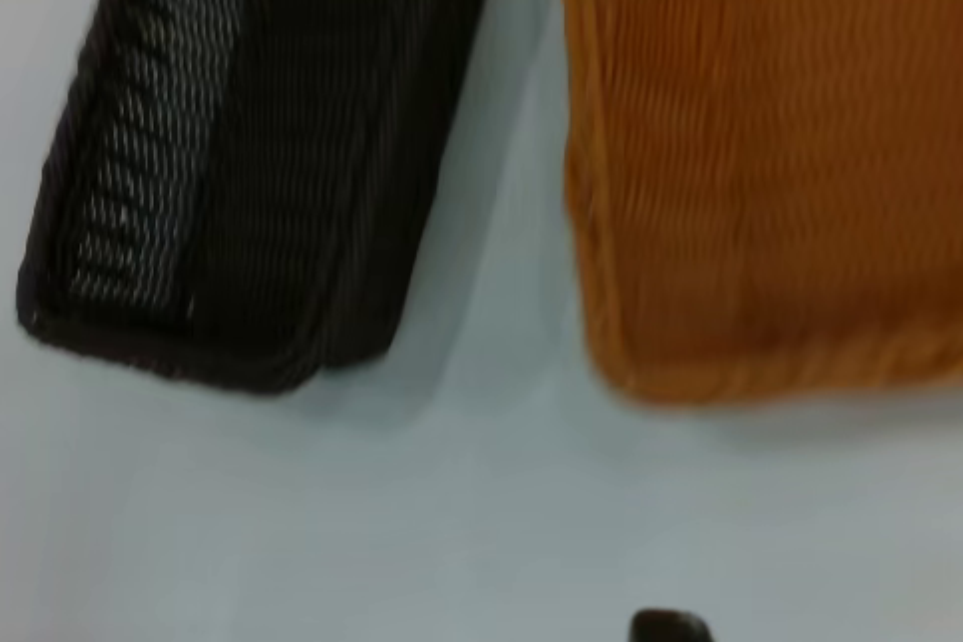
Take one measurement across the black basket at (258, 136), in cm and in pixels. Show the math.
Physical size ≈ 19.2 cm
Opposite edges: (77, 64), (440, 159)
Size in the image = √((440 − 77)² + (159 − 64)²) = 375 px
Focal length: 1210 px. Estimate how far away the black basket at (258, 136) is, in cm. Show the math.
Distance from the camera = focal length × physical size / size in the image = 1210 × 19.2 / 375 = 62.0 cm
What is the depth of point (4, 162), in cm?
78.3
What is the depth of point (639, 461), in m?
0.522
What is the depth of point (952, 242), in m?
0.467
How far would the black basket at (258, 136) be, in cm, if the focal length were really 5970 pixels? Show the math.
Distance from the camera = focal length × physical size / size in the image = 5970 × 19.2 / 375 = 305.7 cm
